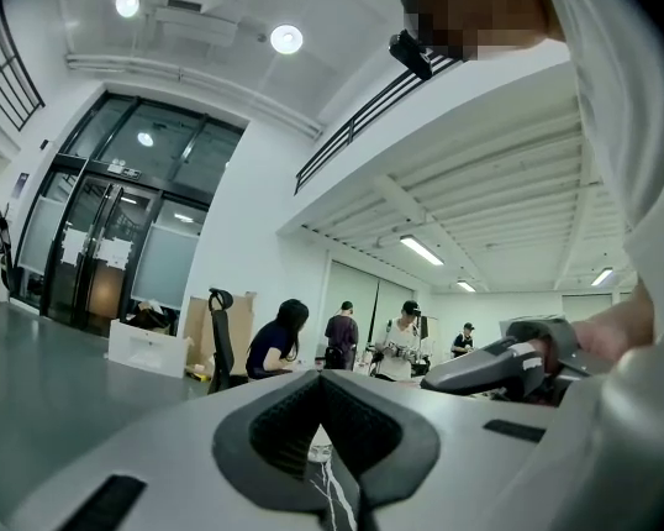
The range from the camera to pixel (349, 169) is 1.7 metres.
The distance from the camera to pixel (154, 267) is 2.2 metres.
The segment joining pixel (349, 169) and pixel (332, 147) has a length of 1.4 metres.
The straight-line distance between pixel (261, 125) and pixel (373, 271) is 4.1 metres.
In this image, the depth of pixel (261, 125) is roughly 3.3 metres.
